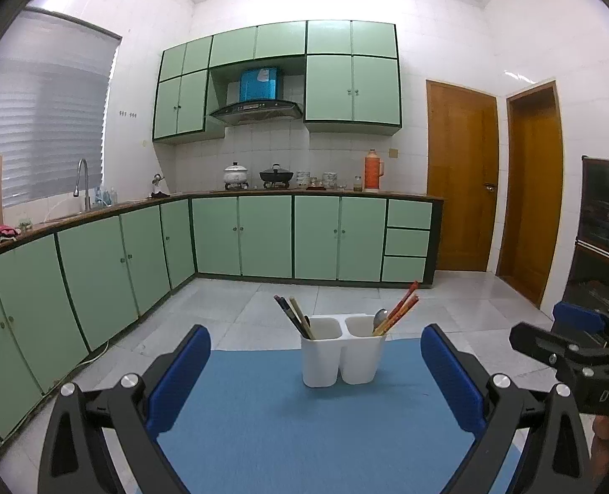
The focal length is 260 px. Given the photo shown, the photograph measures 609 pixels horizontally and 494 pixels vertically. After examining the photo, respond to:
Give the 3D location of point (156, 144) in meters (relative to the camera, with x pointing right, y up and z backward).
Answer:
(-1.526, 1.063, -2.176)

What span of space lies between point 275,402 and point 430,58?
3.074 m

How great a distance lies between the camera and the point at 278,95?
2103 mm

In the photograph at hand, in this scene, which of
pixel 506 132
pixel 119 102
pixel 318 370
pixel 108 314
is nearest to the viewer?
pixel 318 370

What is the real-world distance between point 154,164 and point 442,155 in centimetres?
290.6

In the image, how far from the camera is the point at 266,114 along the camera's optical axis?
210.2 centimetres

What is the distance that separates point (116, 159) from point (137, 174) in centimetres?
30.7

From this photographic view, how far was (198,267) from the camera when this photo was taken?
2.267 metres

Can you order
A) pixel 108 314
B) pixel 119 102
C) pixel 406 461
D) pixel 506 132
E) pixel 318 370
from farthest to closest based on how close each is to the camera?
1. pixel 506 132
2. pixel 119 102
3. pixel 108 314
4. pixel 318 370
5. pixel 406 461

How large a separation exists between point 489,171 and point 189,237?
3097 millimetres

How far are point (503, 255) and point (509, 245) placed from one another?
137 millimetres

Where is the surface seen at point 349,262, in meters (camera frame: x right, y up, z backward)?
(0.365, -0.126, -2.060)

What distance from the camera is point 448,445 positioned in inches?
10.41

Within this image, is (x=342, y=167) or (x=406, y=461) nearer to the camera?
(x=406, y=461)

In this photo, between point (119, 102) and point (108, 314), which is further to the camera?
point (119, 102)

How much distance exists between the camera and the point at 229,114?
1981mm

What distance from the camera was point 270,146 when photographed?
2.423 m

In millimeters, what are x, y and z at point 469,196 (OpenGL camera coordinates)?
(1724, 546, -2273)

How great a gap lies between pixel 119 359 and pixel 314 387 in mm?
1279

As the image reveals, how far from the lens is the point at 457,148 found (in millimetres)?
2167

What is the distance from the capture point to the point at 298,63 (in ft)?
6.247

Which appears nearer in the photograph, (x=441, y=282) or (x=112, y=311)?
(x=112, y=311)

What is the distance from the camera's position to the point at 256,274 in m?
2.205
